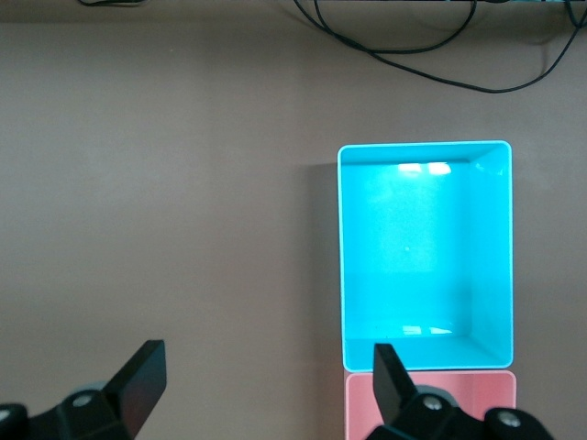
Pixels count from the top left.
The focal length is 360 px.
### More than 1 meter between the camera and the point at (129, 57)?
No

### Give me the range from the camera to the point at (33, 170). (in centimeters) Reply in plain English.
The point at (33, 170) is at a depth of 59.6 centimeters.

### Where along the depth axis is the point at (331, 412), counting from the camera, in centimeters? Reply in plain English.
The z-distance from the camera to the point at (331, 412) is 60.3 centimeters.

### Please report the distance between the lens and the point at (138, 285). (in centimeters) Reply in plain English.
The distance from the camera to the point at (138, 285) is 60.0 centimeters.

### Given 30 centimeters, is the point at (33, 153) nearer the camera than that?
No

